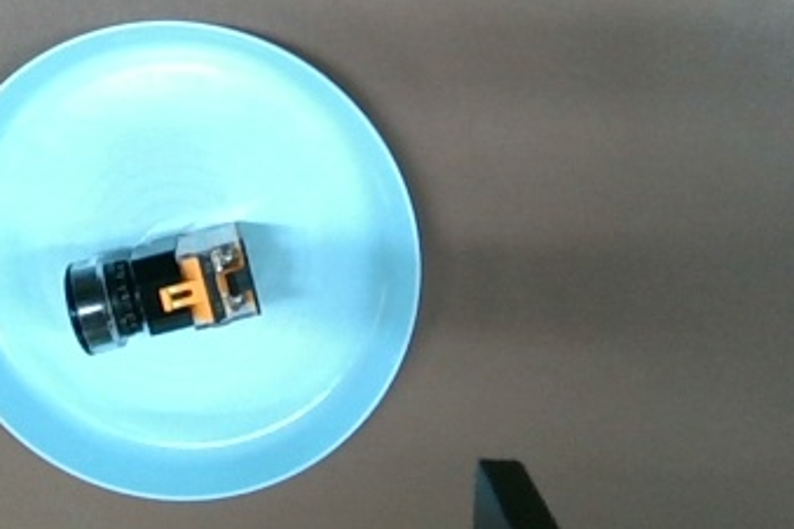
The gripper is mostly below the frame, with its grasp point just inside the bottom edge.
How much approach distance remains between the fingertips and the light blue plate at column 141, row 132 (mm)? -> I'd say 183 millimeters.
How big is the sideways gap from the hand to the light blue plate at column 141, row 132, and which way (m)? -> 0.036 meters to the left, approximately.
